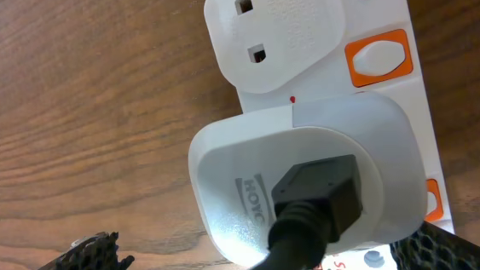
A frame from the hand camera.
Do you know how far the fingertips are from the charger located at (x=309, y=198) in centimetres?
5.8cm
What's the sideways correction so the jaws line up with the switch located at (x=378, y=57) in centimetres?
4.6cm to the right
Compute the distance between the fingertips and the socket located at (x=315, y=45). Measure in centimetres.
7.4cm
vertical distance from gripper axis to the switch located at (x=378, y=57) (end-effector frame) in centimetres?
6.0cm up
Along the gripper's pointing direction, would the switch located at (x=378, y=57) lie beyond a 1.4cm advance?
Yes
